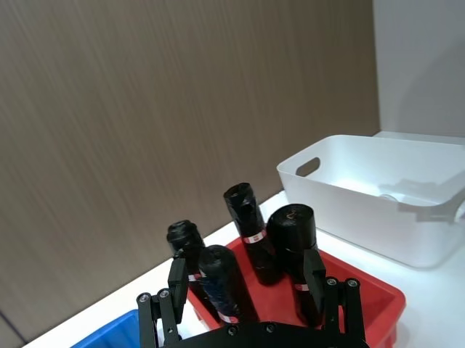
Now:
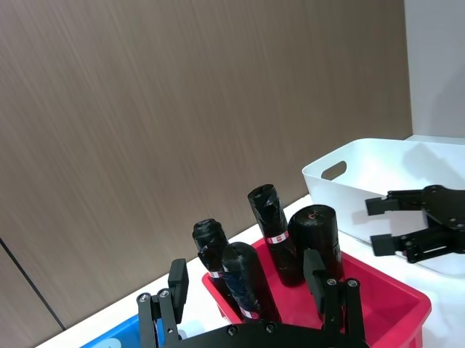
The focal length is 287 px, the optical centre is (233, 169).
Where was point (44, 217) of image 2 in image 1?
[0, 223]
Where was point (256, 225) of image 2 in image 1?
[232, 224]
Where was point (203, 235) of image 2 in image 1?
[177, 237]
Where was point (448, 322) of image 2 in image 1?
[419, 313]
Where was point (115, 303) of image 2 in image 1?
[84, 311]
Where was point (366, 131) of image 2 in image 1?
[336, 127]
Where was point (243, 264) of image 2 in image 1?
[221, 269]
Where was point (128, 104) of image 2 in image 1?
[94, 98]
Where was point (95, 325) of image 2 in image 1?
[61, 337]
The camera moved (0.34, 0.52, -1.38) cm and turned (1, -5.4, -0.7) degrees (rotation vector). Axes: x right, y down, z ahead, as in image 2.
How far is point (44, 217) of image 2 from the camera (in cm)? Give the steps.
Same point in image 1: (0, 223)
Lens distortion: small
Without the rotation = (0, 223) rotated by (-1, 5.4, 0.7) degrees = (41, 222)
Disparity in y = 222 − 217 = 5 px, too small to triangulate
Depth ≈ 46.2 cm
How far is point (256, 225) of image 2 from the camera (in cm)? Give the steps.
Same point in image 1: (232, 224)
Lens distortion: small
Without the rotation = (232, 224) rotated by (-1, 5.4, 0.7) degrees = (258, 230)
Disparity in y = 230 − 225 = 5 px, too small to triangulate
Depth ≈ 65.0 cm
